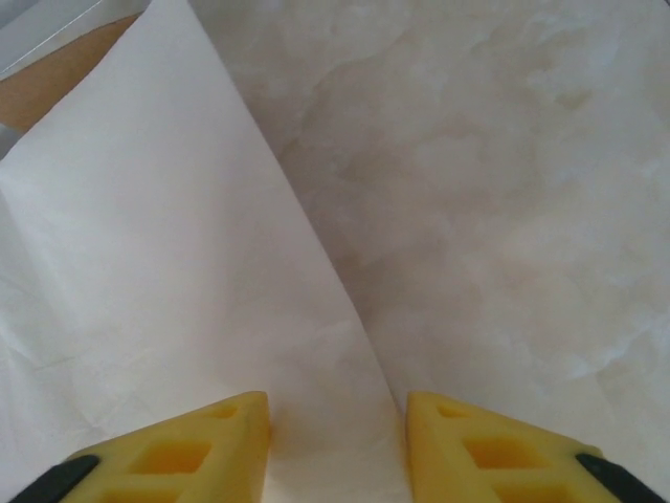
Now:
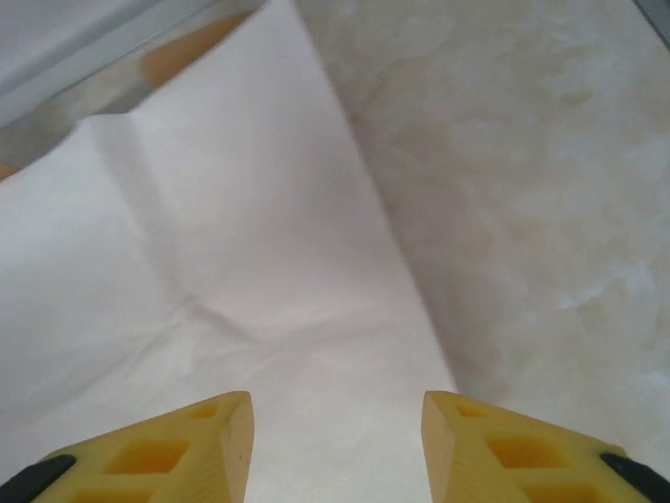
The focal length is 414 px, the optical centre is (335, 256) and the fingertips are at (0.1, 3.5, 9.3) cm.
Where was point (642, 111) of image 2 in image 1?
[658, 111]
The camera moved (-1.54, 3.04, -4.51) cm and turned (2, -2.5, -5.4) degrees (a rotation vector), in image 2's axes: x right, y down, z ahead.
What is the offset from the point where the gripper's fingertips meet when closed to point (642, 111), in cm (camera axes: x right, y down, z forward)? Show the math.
Same point in image 1: (658, 111)
Lens distortion: small
With the camera's turn undone = (658, 111) rotated by (-2, 2.5, 5.4) degrees = (697, 155)
Parallax in x = 697 - 642 = 55 px
Pixels from centre = 697 - 335 = 362 px
Depth = (focal length * move right - pixels from centre * move ahead) / parallax = (414 * (-1.54) - 362 * (-4.51)) / 55 = (-637.56 - (-1632.62)) / 55 = 995.06 / 55 = 18.1 cm
Right of the camera: about 13.7 cm
Down from the camera: about -6.4 cm
From the fingertips = (right, down, depth) - fingertips = (13.7, -6.4, 18.1) - (0.1, 3.5, 9.3) = (13.6, -9.9, 8.8) cm
If I closed now, would that point be between the fingertips? no
